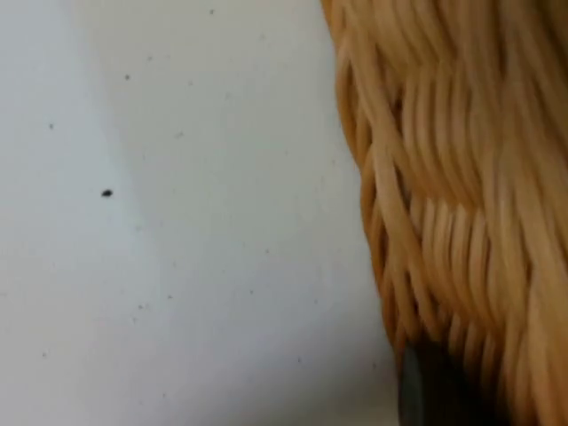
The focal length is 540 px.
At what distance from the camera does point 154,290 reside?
11.3cm

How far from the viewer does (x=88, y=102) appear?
10.4 cm

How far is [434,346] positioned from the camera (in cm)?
11.0

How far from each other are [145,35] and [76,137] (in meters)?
0.024

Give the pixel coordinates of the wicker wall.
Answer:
[461,177]

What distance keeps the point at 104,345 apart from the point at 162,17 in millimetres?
66

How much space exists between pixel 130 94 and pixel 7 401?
0.062m

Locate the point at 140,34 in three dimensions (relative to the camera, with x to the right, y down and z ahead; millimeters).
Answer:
(-29, -37, 108)

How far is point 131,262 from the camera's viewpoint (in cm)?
11.0

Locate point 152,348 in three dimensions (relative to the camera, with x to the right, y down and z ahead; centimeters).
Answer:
(-2.8, 2.6, 11.4)

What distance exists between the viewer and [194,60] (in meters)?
0.114

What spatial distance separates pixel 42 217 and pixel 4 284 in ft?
0.044

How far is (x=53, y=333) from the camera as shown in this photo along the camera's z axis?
0.340ft

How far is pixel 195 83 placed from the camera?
0.114 m

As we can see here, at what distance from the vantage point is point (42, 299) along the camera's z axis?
102 millimetres
